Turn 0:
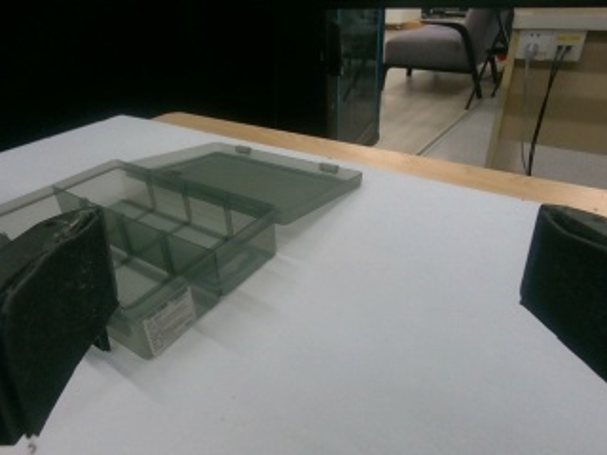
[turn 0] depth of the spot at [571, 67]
About 1.26 m.
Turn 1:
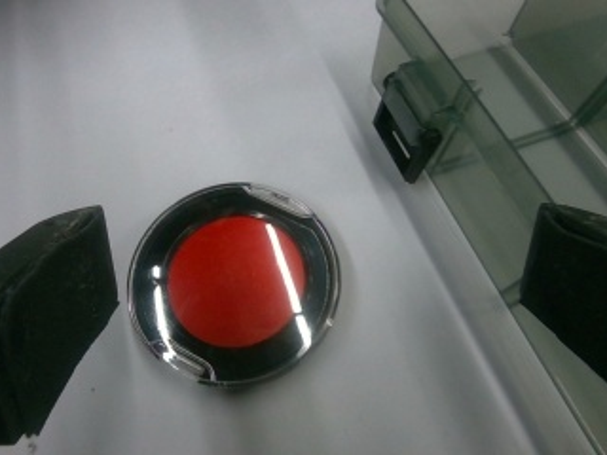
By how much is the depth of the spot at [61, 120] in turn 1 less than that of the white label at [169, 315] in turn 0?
0.08 m.
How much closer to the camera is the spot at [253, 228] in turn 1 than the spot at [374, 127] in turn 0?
2.14 m.
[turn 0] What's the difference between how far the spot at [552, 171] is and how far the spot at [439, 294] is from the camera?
About 1.12 m.
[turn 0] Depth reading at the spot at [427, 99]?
About 3.12 m.
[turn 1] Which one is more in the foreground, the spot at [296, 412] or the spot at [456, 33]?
The spot at [296, 412].
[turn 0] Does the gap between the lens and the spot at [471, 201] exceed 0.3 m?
Yes.
